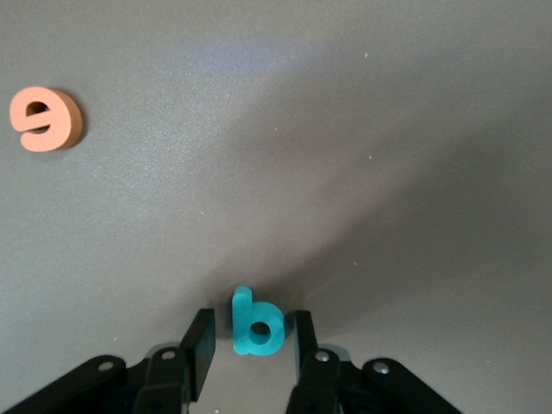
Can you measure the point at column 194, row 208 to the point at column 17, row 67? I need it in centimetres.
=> 9.5
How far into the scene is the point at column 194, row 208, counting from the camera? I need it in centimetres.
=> 15.2
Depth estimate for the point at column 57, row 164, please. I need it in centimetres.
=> 15.0
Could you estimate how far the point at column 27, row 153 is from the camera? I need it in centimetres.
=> 14.9
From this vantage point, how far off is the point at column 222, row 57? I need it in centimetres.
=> 13.7
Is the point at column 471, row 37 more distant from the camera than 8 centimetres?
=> yes
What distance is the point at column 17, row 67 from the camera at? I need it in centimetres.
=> 14.2
